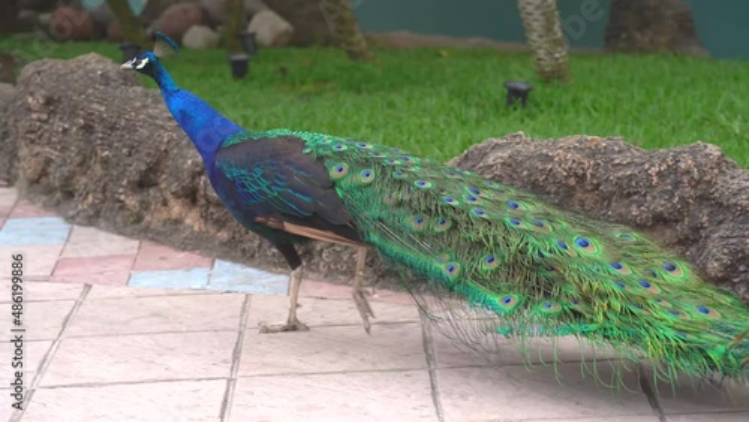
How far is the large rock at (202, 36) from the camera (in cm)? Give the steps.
Edge pixels: (182, 37), (219, 37)
True size ≈ 39.3 cm
Apparent size = 219 − 182 = 37 px
Focal length ≈ 1240 px
Distance from the camera = focal length × true size / apparent size = 1240 × 39.3 / 37 = 1317.1 cm
